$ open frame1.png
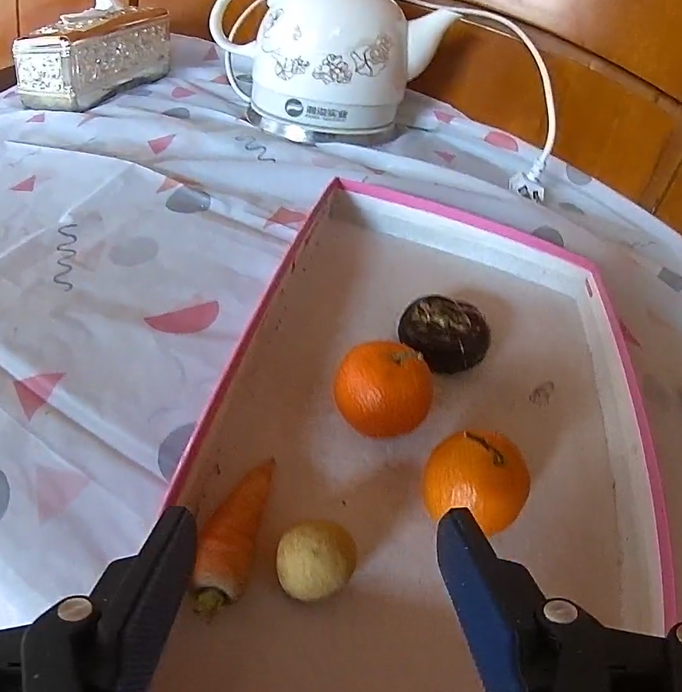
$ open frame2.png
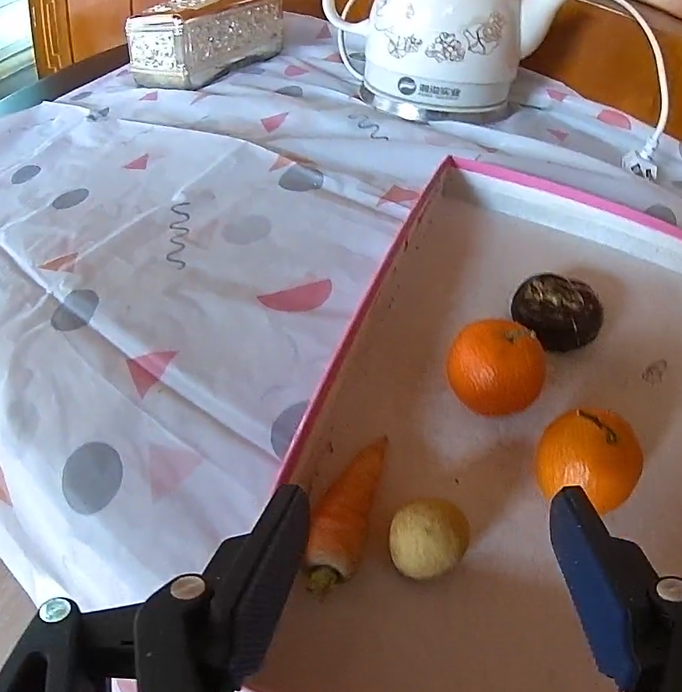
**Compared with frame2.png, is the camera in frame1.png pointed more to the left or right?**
Right.

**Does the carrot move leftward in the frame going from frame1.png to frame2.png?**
No.

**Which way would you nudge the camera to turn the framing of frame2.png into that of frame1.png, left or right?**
Right.

